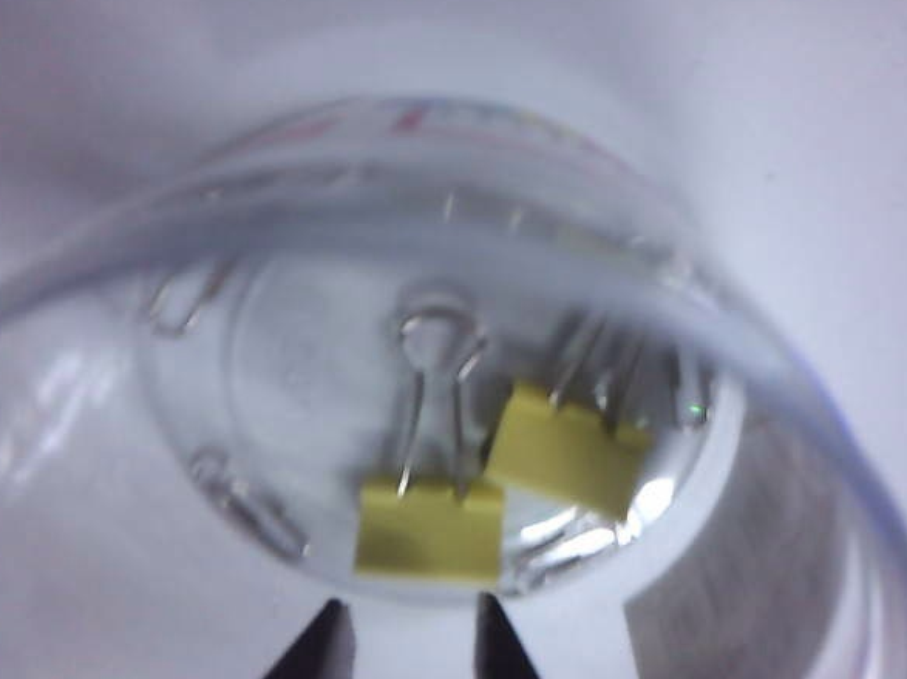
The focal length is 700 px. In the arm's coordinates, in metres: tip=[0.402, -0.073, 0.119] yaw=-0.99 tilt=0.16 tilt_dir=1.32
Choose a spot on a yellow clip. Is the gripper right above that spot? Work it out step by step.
Yellow clip: at (552, 451)
Spot straight below the gripper: (448, 498)
Error right in the picture ≈ 0.017 m
Error up in the picture ≈ 0.011 m
Picture right, in the arm's axes = (cos(yaw), sin(yaw)) = (cos(-0.99), sin(-0.99)) = (0.549, -0.836)
Picture up, in the arm's axes = (-sin(yaw), cos(yaw)) = (0.836, 0.549)
Move = error right · picture right + error up · picture up = 0.017 · (0.549, -0.836) + 0.011 · (0.836, 0.549) = (0.019, -0.008) m
New position = tip + move = (0.402, -0.073) + (0.019, -0.008) = (0.421, -0.081) m
Length of the move = √(0.019² + (-0.008)²) = 0.021 m
Lined up (within 0.02 m)? 0.021 ≥ 0.02, so no
